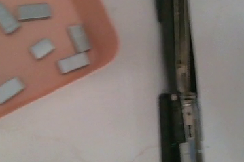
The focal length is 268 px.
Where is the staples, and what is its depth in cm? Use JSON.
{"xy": [41, 48], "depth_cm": 22.8}
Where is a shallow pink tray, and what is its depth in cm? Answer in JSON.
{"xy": [101, 32], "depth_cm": 22.9}
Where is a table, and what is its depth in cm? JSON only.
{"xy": [87, 154], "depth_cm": 23.5}
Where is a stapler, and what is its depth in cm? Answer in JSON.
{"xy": [186, 114], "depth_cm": 24.1}
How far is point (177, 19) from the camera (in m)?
0.250
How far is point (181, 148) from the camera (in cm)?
24.1
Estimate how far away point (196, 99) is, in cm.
24.6
